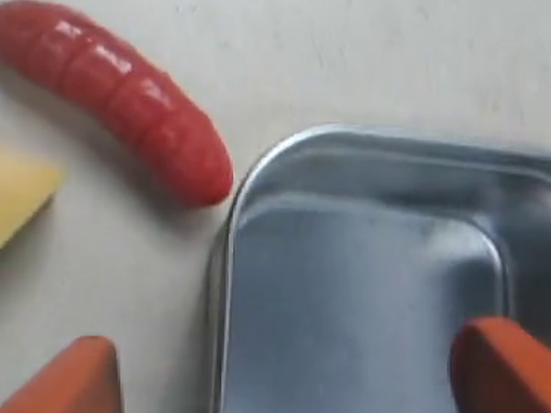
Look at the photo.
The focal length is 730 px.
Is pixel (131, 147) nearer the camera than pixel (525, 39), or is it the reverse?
I'd say pixel (131, 147).
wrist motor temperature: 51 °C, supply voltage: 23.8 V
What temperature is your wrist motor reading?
51 °C
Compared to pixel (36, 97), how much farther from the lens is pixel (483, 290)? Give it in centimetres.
4.3cm farther.
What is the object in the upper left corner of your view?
A red sausage, possibly a toy
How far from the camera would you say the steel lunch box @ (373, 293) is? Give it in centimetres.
The camera is 27.9cm from the steel lunch box @ (373, 293).
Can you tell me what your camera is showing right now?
A red sausage-shaped item and part of something yellow lie on a pale surface beside a shiny metal tray, with my two orange gripper tips showing at the bottom.
